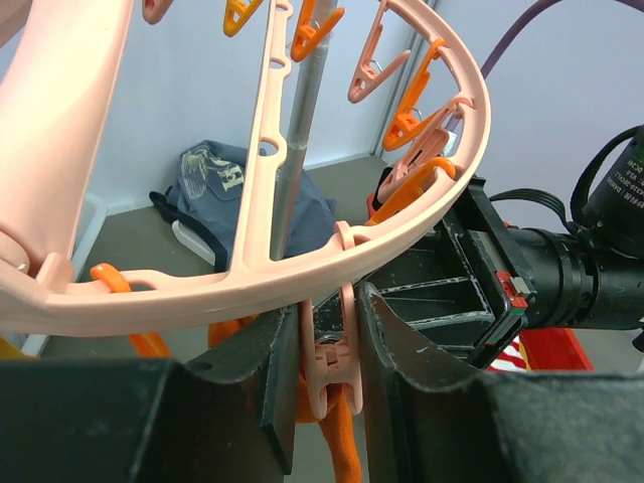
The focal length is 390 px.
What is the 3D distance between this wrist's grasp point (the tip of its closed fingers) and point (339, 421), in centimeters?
5.0

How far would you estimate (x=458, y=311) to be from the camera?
0.176 meters

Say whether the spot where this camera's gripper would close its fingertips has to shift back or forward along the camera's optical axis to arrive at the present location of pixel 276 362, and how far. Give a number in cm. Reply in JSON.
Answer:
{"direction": "back", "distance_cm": 6.6}

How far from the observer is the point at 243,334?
95 millimetres

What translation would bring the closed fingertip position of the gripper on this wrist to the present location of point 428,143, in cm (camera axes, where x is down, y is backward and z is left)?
(-7.3, -6.6, -5.4)

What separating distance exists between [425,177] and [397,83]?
2.882ft

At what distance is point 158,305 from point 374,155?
99.7 cm

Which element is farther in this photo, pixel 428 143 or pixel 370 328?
pixel 428 143

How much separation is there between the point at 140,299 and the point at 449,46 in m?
0.222

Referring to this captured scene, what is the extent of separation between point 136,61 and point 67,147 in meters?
0.539

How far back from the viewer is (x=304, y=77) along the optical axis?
361 mm

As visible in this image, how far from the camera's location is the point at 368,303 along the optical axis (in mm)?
120

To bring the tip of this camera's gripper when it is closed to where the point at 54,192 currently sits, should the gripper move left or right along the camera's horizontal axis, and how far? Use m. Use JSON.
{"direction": "left", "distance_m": 0.071}

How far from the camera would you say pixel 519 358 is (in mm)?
568

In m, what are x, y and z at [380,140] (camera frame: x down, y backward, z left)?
(-0.269, -1.038, -0.142)

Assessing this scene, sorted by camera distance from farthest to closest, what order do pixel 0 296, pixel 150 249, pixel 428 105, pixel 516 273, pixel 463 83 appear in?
pixel 428 105
pixel 150 249
pixel 463 83
pixel 516 273
pixel 0 296

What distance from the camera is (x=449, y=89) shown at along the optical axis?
2.897 feet

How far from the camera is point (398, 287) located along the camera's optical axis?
0.600 feet

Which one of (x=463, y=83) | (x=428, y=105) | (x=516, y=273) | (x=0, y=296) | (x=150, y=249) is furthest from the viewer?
(x=428, y=105)

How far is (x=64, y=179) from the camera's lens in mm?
102

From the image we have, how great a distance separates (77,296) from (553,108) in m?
0.846

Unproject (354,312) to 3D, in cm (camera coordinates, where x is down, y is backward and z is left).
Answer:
(2.3, -12.7, -0.9)

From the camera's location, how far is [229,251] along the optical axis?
569 millimetres

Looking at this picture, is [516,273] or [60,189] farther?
[516,273]

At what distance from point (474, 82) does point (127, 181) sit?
1.964 feet

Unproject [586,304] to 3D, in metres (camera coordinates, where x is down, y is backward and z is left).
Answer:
(0.034, -0.213, -0.141)
